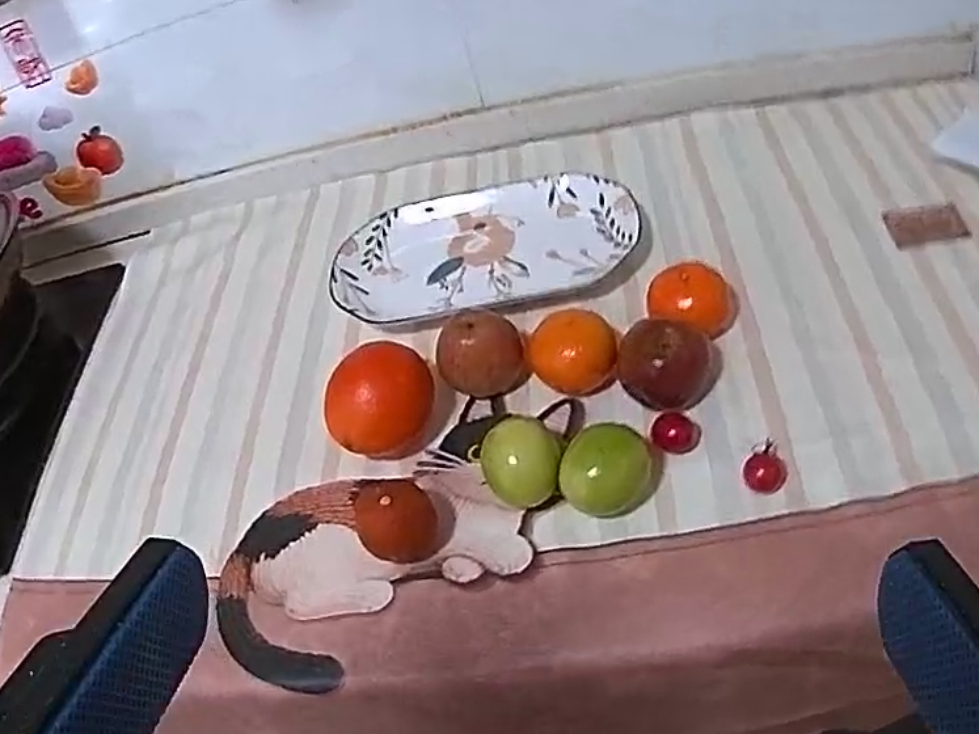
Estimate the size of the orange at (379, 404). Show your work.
True span ≈ 8.2 cm
Edges: (379, 341), (379, 456)
Apparent span = 456 - 341 = 115 px
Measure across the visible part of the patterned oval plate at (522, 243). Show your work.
True span ≈ 27.9 cm
Edges: (330, 280), (641, 219)
Apparent span = sqrt((641 - 330)^2 + (280 - 219)^2) = 317 px
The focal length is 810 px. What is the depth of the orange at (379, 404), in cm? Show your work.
Distance from the camera = focal length * true span / apparent span = 810 * 8.2 / 115 = 57.8 cm
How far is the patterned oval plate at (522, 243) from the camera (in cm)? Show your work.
Distance from the camera = focal length * true span / apparent span = 810 * 27.9 / 317 = 71.3 cm
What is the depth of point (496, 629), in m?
0.473
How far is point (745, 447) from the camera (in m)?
0.533
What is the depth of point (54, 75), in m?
0.744
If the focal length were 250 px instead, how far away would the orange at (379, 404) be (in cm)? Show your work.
Distance from the camera = focal length * true span / apparent span = 250 * 8.2 / 115 = 17.8 cm
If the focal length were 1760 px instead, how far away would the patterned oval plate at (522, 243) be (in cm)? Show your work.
Distance from the camera = focal length * true span / apparent span = 1760 * 27.9 / 317 = 154.9 cm
